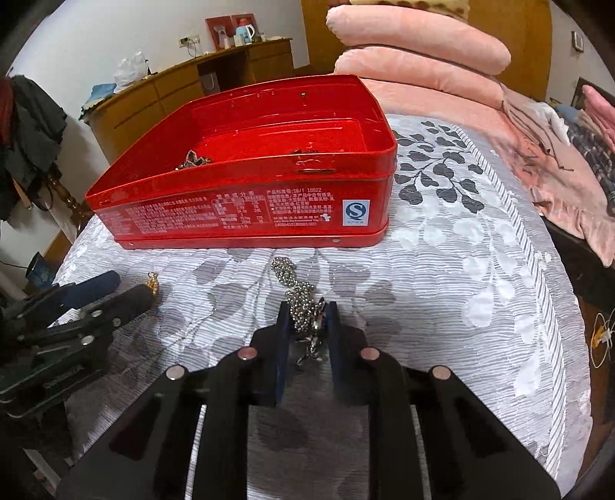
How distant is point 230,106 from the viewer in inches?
10.86

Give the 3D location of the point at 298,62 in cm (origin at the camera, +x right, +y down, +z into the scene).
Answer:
(-15.8, -289.0, 274.6)

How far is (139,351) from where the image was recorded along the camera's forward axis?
118 mm

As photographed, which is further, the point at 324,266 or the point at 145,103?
the point at 145,103

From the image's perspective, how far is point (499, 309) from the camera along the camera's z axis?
10.9 centimetres

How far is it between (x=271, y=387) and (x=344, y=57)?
0.96 m

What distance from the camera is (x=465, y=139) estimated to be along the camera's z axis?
0.786 feet

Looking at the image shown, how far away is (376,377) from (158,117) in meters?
1.73

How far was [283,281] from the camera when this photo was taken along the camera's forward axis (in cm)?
14.2

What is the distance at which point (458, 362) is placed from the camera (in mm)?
97

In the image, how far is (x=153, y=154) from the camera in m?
0.22

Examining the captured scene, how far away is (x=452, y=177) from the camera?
7.45 inches

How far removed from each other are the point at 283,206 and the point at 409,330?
96 mm

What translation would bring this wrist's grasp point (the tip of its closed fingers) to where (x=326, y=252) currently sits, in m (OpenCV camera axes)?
(0.011, -0.036, 0.024)

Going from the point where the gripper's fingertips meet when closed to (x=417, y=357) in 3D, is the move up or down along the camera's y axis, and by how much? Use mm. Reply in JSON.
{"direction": "down", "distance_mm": 18}

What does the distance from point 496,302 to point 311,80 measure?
307mm

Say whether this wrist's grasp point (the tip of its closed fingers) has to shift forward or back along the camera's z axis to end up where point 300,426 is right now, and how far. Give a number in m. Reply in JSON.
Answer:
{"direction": "back", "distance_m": 0.039}

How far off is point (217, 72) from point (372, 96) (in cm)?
211.4

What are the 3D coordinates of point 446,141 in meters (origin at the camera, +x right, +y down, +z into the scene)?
(0.172, -0.139, 0.236)

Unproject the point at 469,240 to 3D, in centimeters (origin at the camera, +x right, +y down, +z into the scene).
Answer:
(11.7, -0.9, 14.4)

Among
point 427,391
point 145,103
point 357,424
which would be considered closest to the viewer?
point 427,391

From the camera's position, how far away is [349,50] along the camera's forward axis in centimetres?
63.1

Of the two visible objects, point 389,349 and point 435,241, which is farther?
point 435,241

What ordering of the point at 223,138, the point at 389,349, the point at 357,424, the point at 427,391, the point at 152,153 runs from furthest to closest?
the point at 223,138 > the point at 152,153 > the point at 389,349 > the point at 357,424 > the point at 427,391

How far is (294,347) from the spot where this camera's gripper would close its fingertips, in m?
0.02

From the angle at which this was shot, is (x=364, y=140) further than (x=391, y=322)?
Yes

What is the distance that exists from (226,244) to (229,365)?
0.10m
